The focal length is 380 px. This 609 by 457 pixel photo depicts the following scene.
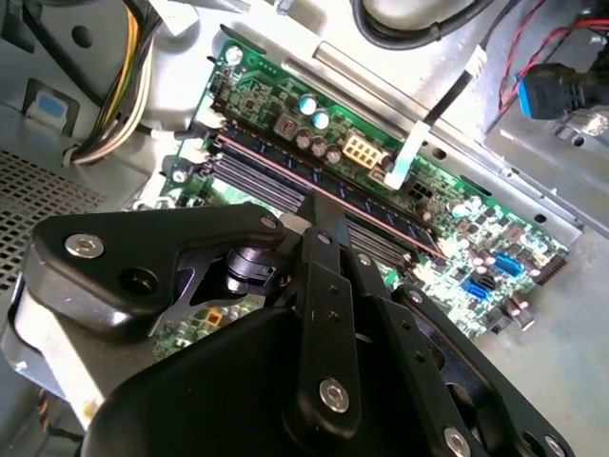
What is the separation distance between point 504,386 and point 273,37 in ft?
0.58

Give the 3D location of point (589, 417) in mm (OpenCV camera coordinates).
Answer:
(152, 101, 198)

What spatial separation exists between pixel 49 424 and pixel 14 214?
5.67 inches

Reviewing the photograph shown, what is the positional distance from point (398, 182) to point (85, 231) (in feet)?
0.51

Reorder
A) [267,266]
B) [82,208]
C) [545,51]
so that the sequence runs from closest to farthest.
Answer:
[267,266] < [82,208] < [545,51]

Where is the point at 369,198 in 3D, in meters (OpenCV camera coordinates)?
(0.037, -0.016, 0.212)

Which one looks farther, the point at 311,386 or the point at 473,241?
the point at 473,241

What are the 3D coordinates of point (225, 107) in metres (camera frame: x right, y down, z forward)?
(-0.040, -0.061, 0.191)

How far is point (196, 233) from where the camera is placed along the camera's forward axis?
0.09 metres

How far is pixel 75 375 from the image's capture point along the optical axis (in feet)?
0.20

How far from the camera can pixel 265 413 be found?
0.203 feet

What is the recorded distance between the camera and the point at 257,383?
6.7cm

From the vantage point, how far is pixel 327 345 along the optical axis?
0.07m

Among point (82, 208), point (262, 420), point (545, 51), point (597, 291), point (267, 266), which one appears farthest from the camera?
point (597, 291)

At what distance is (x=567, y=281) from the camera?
0.24m

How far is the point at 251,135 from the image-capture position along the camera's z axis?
7.56 inches

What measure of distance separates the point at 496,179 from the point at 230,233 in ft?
0.64

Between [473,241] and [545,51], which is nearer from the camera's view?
[545,51]

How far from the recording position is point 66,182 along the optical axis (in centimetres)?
18.1

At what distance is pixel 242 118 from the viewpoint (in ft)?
0.65

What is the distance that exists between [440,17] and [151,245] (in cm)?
18.8

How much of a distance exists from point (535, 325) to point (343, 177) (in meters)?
0.16
